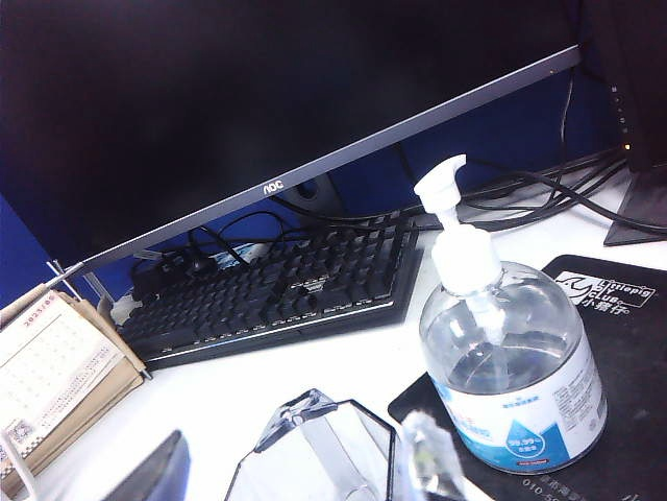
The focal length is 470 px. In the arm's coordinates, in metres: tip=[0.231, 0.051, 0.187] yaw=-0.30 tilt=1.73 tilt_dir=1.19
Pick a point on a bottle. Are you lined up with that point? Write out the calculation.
Bottle: pixel (513, 371)
Where the gripper would land if it went straight down: below the picture
Error right in the picture ≈ 0.051 m
Error up in the picture ≈ 0.118 m
Picture right, in the arm's axes = (cos(yaw), sin(yaw)) = (cos(-0.30), sin(-0.30)) = (0.955, -0.296)
Picture up, in the arm's axes = (-sin(yaw), cos(yaw)) = (0.296, 0.955)
Move = error right * picture right + error up * picture up = 0.051 * (0.955, -0.296) + 0.118 * (0.296, 0.955) = (0.084, 0.098) m
Goal = tip + move = (0.231, 0.051) + (0.084, 0.098) = (0.315, 0.149) m
Distance to move = sqrt(0.084^2 + 0.098^2) = 0.129 m
Lined up (within 0.02 m)? 0.129 >= 0.02, so no
